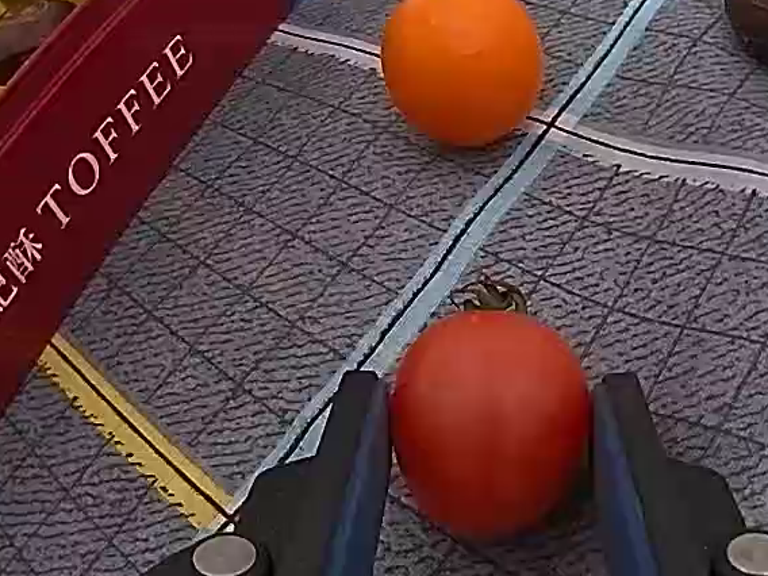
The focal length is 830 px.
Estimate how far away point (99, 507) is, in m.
0.141
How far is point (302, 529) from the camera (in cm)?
8.6
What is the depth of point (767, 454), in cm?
12.0
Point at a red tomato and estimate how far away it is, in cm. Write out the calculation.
Location: (490, 399)
Endpoints: (490, 310), (490, 540)
Span in pixels = 540 − 310 = 230 px
Actual span ≈ 3.4 cm
Distance = focal length × actual span ÷ span in pixels = 830 × 3.4 ÷ 230 = 12.3 cm
